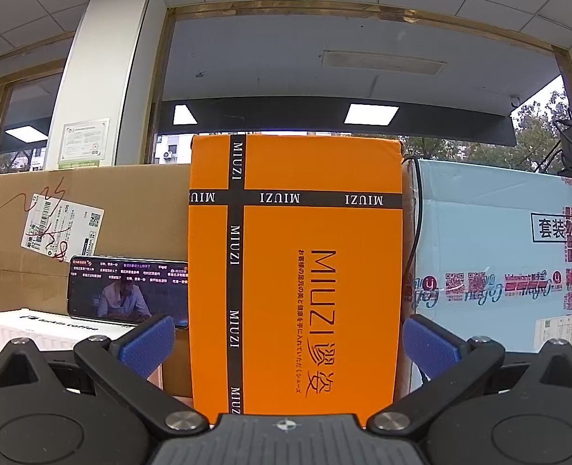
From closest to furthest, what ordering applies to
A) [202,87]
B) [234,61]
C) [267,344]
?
1. [267,344]
2. [234,61]
3. [202,87]

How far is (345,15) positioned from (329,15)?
11.8 cm

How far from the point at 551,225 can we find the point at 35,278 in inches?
27.29

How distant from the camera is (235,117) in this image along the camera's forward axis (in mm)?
3894

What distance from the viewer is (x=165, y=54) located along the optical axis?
2.21 meters

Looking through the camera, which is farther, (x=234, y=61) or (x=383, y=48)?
(x=234, y=61)

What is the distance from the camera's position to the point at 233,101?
3900 millimetres

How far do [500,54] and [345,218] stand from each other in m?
3.35

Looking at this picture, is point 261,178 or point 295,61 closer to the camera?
point 261,178

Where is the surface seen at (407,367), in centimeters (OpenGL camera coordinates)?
(12.9, -14.5, -34.6)

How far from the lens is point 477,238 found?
0.36m

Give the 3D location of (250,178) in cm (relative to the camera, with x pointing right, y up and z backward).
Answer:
(-3.3, 5.1, -33.3)

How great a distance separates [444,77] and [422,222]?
3540 mm

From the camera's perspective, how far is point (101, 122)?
1.72 m

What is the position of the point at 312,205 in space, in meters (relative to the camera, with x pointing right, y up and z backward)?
(0.025, 0.026, -0.333)

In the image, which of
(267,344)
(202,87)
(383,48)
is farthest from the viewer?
(202,87)

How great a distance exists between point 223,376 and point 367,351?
5.70 inches

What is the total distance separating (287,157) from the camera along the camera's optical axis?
33.3cm

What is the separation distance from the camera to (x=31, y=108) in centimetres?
284.1

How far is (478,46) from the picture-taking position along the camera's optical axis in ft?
8.26

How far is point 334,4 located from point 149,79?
4.691 ft

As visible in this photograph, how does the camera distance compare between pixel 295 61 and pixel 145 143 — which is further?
pixel 295 61

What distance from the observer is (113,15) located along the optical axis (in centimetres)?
178.8
